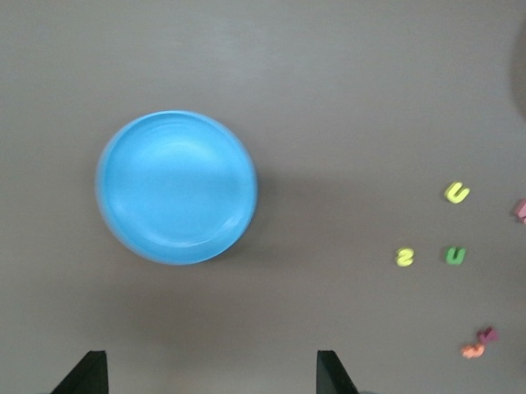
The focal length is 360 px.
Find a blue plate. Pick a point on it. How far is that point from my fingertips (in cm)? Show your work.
Where the fingertips would meet: pixel (213, 358), depth ~ 16.4 cm
Blue plate: pixel (176, 182), depth ~ 46.0 cm
Forward = object depth - fingertip depth = 46.0 - 16.4 = 29.6 cm
Right of the fingertips ~ -6.6 cm
Down from the fingertips ~ -11.6 cm
Distance = sqrt(forward**2 + right**2 + down**2) = sqrt(29.6**2 + (-6.6)**2 + (-11.6)**2) = 32.5 cm
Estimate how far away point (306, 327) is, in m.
0.534
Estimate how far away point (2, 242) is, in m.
0.493
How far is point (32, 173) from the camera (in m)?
0.463
